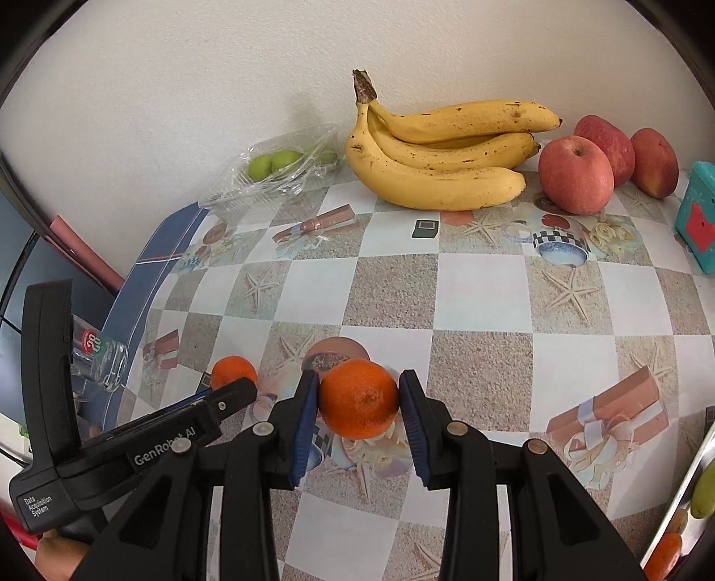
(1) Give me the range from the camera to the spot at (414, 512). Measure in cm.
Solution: 12.0 cm
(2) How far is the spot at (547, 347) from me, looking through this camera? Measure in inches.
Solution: 5.4 in
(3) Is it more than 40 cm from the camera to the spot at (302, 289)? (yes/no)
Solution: No
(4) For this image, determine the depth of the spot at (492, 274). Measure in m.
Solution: 0.173 m
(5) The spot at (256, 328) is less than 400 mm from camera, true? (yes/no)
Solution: Yes
